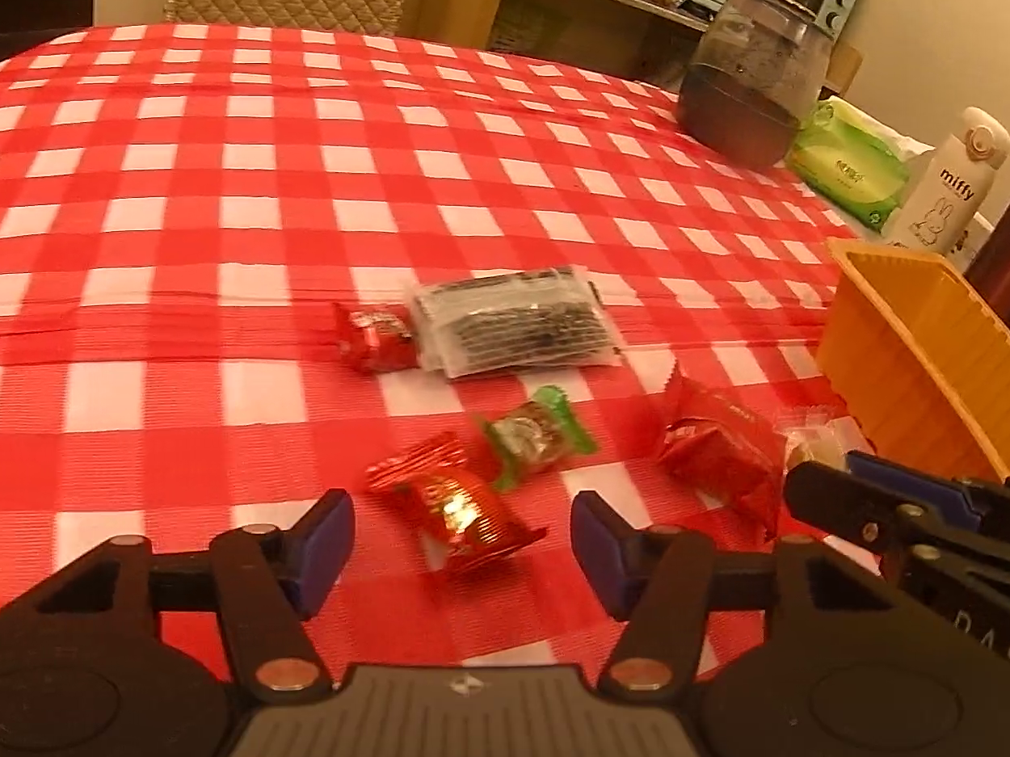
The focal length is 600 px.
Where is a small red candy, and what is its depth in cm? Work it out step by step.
Pixel: (372, 338)
Edges: (337, 340), (412, 332)
Apparent size = √((412 − 337)² + (340 − 332)²) = 75 px
True size ≈ 2.6 cm
Distance from the camera = focal length × true size ÷ apparent size = 600 × 2.6 ÷ 75 = 20.8 cm
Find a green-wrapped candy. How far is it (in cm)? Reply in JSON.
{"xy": [534, 439], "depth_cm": 19.1}
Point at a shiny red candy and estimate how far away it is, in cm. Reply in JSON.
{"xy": [453, 507], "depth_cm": 16.2}
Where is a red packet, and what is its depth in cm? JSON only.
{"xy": [720, 455], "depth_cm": 19.8}
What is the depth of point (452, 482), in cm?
16.8
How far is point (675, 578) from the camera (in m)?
0.082
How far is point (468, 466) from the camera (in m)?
0.180
